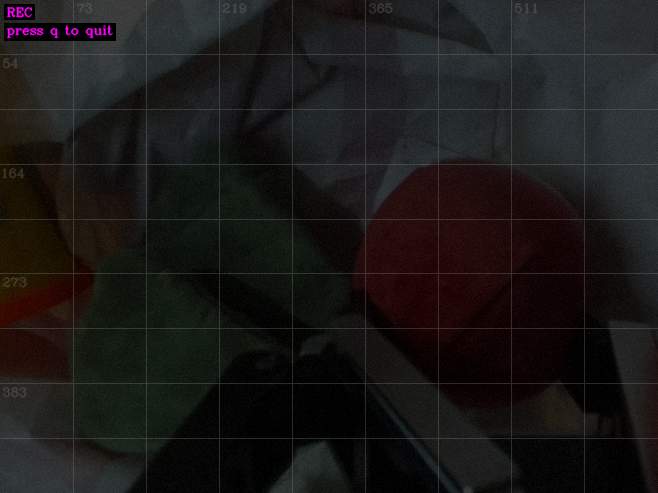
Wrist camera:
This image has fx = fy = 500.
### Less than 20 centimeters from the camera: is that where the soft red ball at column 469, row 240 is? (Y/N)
Y.

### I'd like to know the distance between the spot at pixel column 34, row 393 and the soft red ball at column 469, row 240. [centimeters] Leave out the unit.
15.4

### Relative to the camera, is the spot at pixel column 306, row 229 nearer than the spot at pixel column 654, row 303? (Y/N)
N.

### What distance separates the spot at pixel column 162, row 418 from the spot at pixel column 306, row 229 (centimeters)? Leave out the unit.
7.7

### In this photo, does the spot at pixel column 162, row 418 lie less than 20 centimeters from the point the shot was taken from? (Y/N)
Y.

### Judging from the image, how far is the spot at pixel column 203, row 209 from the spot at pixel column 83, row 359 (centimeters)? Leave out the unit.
6.1

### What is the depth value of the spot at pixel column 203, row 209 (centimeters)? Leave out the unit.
18.3

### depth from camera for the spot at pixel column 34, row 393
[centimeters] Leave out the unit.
17.8

